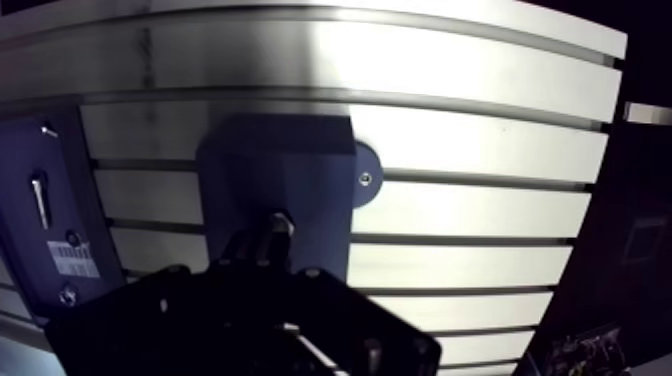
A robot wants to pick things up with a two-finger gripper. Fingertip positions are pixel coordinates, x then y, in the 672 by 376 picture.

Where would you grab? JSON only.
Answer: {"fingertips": [[46, 142], [59, 114]]}

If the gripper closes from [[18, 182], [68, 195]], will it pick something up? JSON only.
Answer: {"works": true}

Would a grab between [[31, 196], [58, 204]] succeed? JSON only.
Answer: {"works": true}

